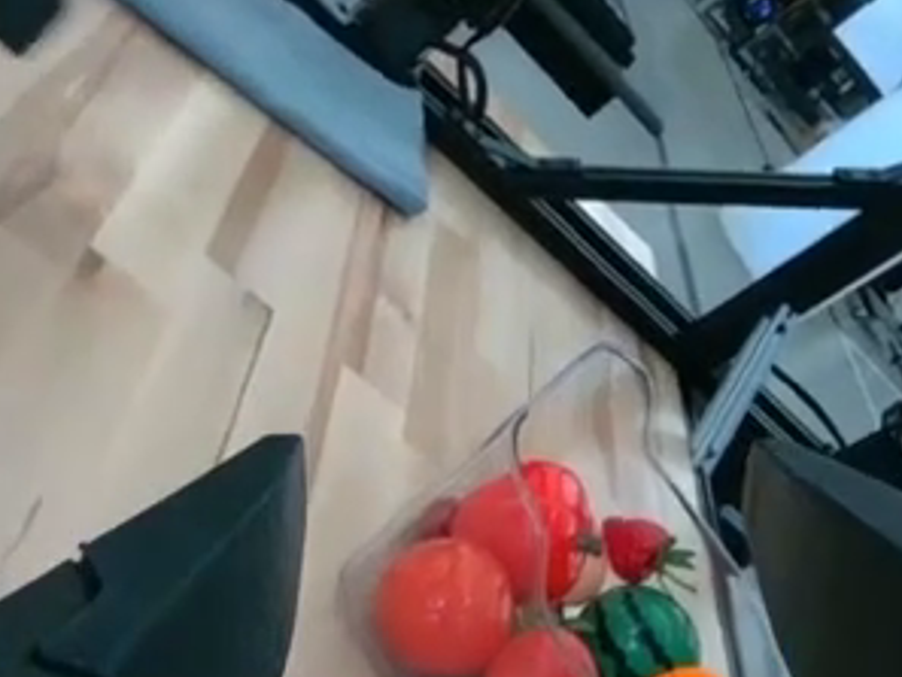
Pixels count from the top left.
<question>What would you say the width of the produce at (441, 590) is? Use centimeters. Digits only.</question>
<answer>5.4</answer>
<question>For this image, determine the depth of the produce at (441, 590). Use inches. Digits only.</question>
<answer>15.0</answer>
